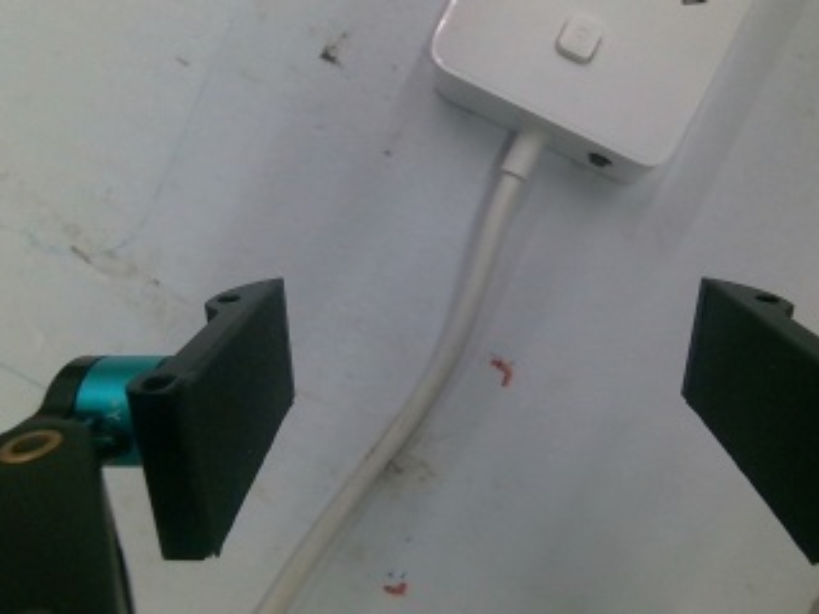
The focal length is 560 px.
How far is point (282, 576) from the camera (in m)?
0.22
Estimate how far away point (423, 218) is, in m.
0.21
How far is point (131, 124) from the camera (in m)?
0.22
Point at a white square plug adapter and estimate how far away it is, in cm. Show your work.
Pixel: (592, 70)
Endpoints: (438, 90), (705, 90)
Span in the image = 705 − 438 = 267 px
Real span ≈ 8.8 cm
Distance = focal length × real span / span in the image = 560 × 8.8 / 267 = 18.5 cm
